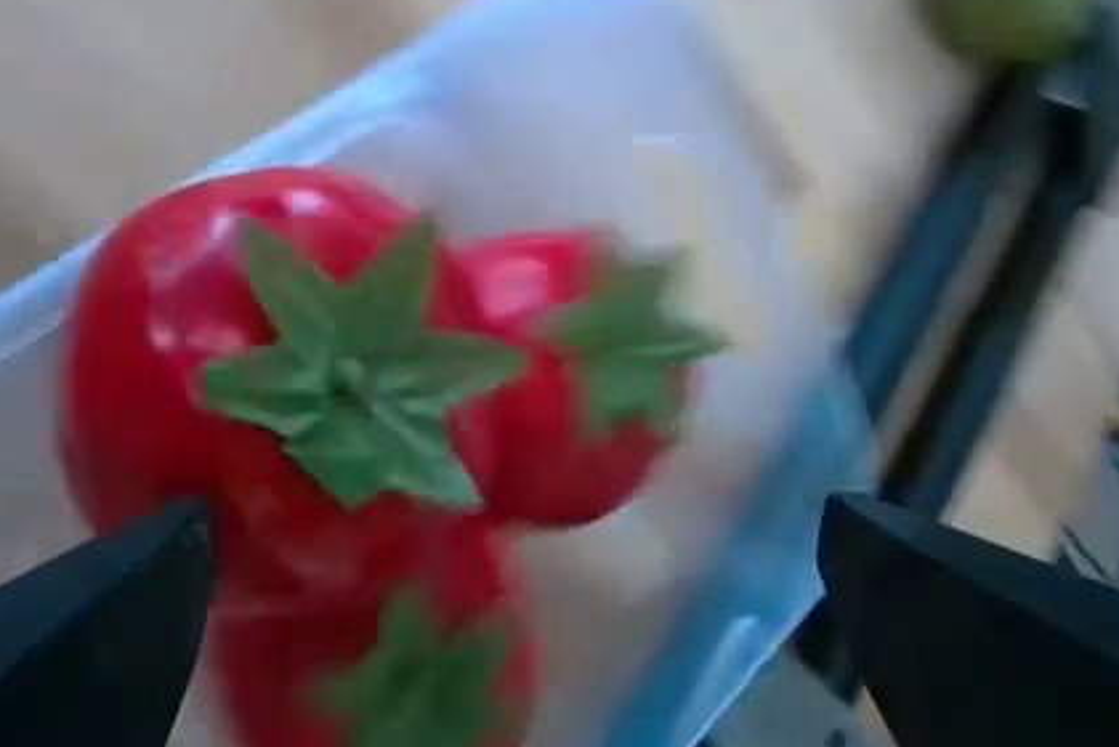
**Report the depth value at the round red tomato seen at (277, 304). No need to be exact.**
13 centimetres.

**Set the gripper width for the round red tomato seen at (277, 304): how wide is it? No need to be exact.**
7 centimetres.

